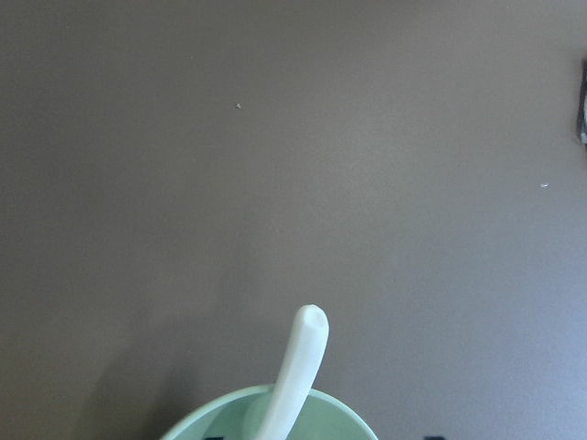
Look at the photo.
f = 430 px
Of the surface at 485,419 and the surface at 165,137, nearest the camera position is the surface at 165,137.
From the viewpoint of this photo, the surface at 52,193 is 22.4 cm away.
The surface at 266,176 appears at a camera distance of 27.3 cm.
